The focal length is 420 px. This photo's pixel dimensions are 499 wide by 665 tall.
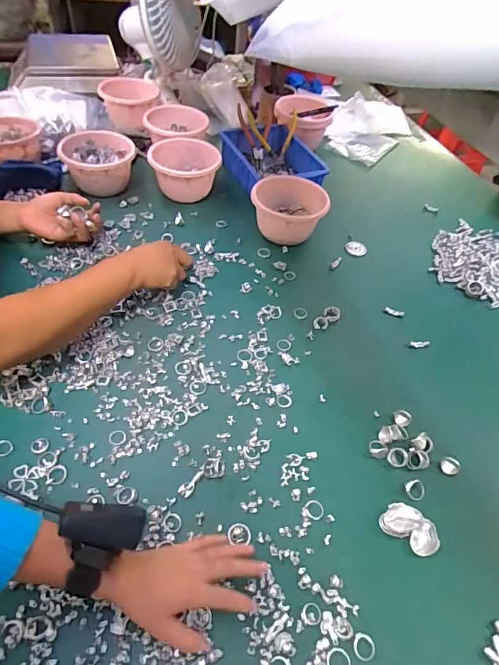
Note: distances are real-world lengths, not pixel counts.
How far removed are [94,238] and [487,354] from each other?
28.44 inches

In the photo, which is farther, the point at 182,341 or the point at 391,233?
the point at 391,233

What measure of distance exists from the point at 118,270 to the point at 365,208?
1.970 ft

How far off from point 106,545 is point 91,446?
0.194 metres

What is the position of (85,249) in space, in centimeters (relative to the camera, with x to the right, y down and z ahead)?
(-29.9, -15.0, 76.4)

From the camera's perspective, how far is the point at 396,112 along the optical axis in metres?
1.287

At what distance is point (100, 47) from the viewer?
3.610 ft

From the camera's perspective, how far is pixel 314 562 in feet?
1.554

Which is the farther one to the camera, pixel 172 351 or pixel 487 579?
pixel 172 351

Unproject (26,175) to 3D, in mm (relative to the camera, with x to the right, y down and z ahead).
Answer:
(-444, -314, 838)

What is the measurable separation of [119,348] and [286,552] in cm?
36.5

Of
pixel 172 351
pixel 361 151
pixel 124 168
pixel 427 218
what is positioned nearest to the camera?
pixel 172 351

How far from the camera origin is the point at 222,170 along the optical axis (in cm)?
101.4

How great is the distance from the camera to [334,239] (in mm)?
859

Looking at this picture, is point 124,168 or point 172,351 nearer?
point 172,351

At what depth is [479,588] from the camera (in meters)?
0.473

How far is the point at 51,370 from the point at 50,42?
108.3cm

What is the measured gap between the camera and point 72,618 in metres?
0.418

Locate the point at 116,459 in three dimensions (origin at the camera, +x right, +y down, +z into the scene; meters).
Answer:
(-0.167, 0.160, 0.529)

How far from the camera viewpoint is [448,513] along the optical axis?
1.724ft

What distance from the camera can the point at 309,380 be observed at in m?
0.634

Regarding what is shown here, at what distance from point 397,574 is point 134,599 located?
28.8 cm

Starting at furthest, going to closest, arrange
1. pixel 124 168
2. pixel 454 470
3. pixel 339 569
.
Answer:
pixel 124 168 > pixel 454 470 > pixel 339 569
